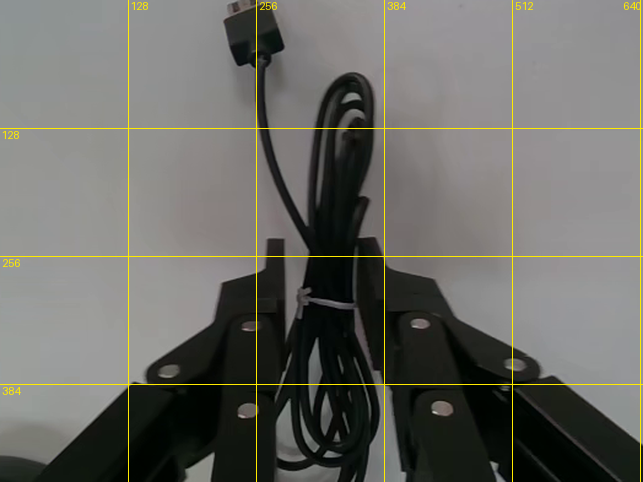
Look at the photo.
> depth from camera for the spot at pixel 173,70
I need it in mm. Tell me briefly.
Roughly 208 mm.
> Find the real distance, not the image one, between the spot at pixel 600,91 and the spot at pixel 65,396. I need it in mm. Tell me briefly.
Looks like 247 mm.
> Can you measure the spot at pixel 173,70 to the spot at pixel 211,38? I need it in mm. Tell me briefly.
It comes to 20 mm.
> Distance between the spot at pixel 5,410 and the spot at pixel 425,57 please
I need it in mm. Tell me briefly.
Just about 233 mm.
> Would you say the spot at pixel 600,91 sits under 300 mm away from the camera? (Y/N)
Y
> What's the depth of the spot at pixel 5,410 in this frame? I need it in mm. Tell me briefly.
It's about 228 mm away.
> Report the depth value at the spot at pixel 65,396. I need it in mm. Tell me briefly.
The depth is 224 mm.
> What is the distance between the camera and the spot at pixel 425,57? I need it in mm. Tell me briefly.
Depth: 204 mm.
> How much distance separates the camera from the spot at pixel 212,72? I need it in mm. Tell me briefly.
207 mm, roughly.
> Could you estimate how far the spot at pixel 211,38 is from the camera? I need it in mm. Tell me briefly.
The depth is 203 mm.
